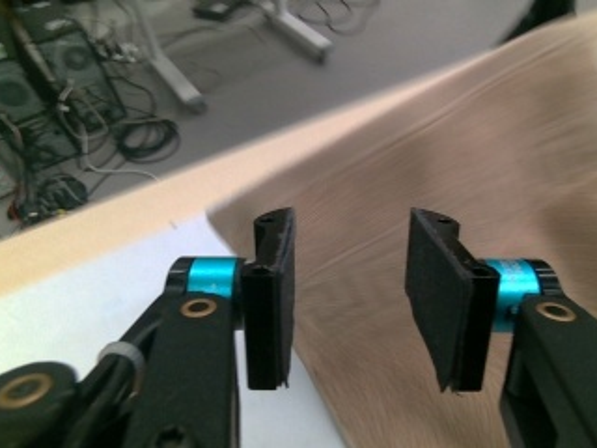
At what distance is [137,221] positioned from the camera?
33.4 cm

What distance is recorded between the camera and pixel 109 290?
11.33 inches

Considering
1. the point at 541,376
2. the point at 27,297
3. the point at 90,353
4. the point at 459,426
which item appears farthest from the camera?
the point at 27,297

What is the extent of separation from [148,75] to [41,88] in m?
0.459

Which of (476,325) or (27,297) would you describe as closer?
(476,325)

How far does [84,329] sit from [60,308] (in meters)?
0.027

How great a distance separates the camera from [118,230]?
1.080 feet

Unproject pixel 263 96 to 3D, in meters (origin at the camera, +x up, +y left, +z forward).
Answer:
(0.473, 0.125, 1.504)

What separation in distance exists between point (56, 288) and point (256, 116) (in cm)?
121.2

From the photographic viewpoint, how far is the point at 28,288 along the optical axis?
0.296m

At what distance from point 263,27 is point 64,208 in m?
1.183

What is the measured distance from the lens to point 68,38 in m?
1.282

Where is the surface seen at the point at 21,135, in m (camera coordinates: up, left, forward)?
(0.275, 0.857, 1.280)

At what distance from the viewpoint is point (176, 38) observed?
6.025ft

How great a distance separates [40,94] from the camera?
4.143 feet

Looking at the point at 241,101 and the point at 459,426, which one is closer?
the point at 459,426

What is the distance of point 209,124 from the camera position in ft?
4.668
